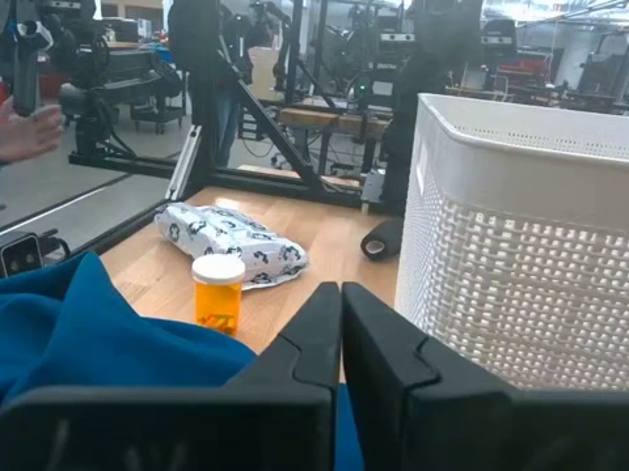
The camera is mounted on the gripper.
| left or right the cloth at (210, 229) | left |
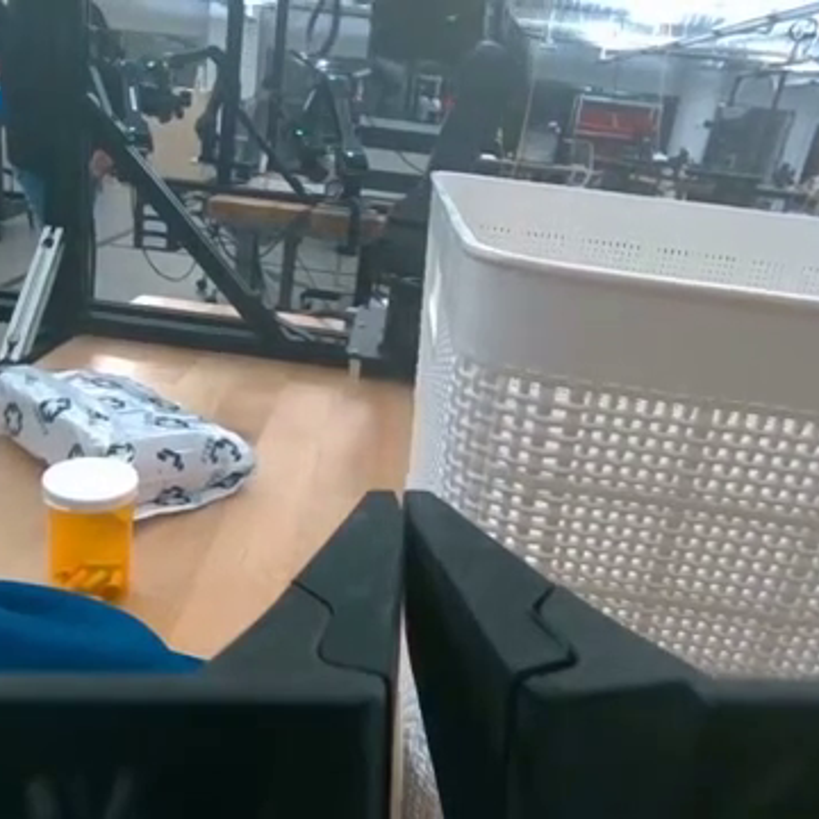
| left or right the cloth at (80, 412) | left |
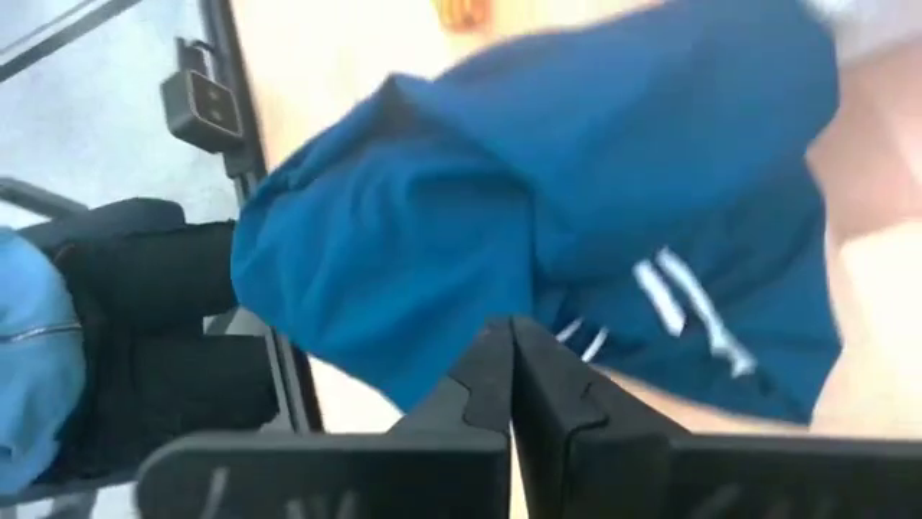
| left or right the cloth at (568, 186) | right |
